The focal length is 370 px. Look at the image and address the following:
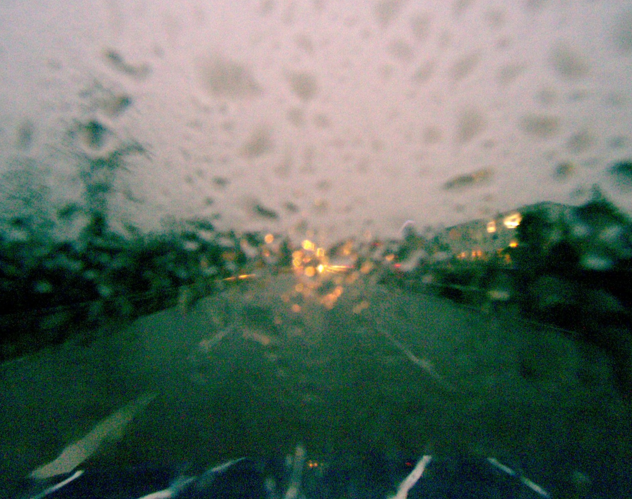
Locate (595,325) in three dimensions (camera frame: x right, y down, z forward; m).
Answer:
(6.22, 1.70, 8.48)

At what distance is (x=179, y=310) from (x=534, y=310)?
12.7 metres

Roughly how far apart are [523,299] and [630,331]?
17.2ft

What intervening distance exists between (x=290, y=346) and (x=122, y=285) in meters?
19.0

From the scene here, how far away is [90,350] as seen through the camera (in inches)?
309

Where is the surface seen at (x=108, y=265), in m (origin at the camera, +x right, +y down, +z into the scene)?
(-16.04, 1.25, 28.08)

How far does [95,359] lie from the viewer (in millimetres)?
6986

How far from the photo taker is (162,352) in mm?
7489

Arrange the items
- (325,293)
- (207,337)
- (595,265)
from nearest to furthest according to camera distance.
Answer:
(207,337) < (325,293) < (595,265)

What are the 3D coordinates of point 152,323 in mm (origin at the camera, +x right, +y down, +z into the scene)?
(-5268, 2401, 11652)

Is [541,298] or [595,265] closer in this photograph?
[541,298]

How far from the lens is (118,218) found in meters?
26.8

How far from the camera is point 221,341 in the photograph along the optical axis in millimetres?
8399

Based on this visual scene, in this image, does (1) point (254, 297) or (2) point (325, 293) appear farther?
(2) point (325, 293)

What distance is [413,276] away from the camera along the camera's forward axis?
869 inches

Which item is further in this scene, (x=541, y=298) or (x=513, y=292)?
(x=513, y=292)

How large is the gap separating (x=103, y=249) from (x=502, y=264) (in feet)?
126

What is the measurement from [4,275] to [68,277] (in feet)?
10.8

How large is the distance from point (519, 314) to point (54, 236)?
71.1 m

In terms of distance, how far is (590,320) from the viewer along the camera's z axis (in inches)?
357

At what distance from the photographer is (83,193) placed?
990 inches

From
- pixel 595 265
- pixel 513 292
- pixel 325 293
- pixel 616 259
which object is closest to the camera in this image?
pixel 513 292

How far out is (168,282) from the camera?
2894 cm
